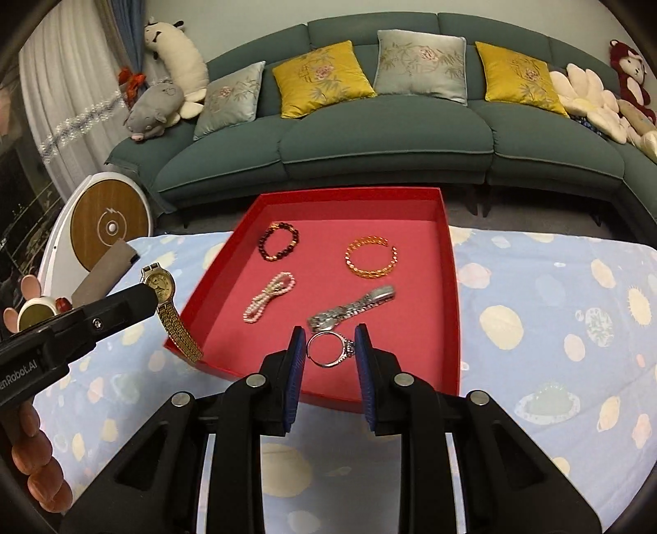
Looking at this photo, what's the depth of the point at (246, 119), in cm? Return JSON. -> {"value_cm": 101.3}
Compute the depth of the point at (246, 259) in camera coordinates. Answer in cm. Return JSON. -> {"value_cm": 31.3}
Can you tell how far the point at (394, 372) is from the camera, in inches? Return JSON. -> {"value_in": 3.4}
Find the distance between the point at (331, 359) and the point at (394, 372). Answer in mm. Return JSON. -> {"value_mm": 130}
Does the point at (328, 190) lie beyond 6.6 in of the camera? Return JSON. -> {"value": true}
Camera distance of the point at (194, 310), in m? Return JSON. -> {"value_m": 0.228}
